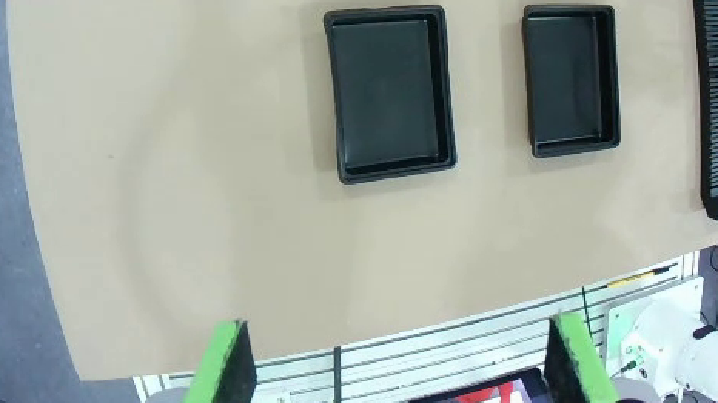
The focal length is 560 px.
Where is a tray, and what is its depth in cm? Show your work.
Location: (387, 51)
Opposite edges: (383, 9), (399, 176)
Size in the image = sqrt((399 - 383)**2 + (176 - 9)**2) = 168 px
True size ~ 18.9 cm
Depth = focal length * true size / size in the image = 560 * 18.9 / 168 = 63.0 cm
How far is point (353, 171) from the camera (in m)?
0.622
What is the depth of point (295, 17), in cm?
59.7
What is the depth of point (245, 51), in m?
0.588
